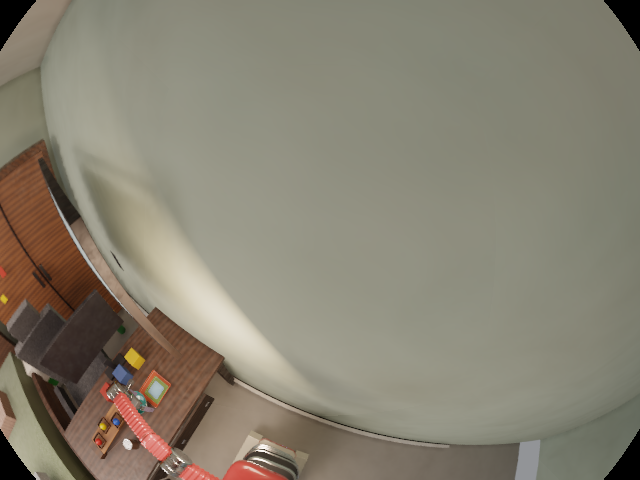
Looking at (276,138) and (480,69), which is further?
(276,138)

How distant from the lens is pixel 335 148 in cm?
22.1

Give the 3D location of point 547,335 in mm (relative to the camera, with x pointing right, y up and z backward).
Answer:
(435, -183, -239)

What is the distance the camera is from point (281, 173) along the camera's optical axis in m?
0.26

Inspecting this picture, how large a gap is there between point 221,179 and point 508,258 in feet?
1.35

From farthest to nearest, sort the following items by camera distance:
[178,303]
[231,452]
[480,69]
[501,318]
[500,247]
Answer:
1. [231,452]
2. [178,303]
3. [501,318]
4. [500,247]
5. [480,69]

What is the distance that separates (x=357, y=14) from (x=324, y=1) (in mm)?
36

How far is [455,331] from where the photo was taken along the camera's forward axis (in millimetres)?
317

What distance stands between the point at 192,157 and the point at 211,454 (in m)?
2.17

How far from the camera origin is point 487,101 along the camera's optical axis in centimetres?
13.3

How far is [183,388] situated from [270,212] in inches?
52.98

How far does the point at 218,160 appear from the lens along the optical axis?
28.5cm

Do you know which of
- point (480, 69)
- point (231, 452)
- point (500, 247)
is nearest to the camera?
point (480, 69)

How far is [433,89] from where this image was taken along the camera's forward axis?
0.491ft

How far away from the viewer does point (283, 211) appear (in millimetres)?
299

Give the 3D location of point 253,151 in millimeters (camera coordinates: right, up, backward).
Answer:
(-83, 111, -258)

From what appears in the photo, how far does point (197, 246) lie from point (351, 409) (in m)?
1.10

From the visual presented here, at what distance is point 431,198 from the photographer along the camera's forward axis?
213 mm

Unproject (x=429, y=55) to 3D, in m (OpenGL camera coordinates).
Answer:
(0.095, 0.160, -0.131)

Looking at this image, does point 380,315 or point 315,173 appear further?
point 380,315

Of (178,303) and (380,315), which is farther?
(178,303)

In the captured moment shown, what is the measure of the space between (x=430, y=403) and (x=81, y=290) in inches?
104.96

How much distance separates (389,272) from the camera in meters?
0.29
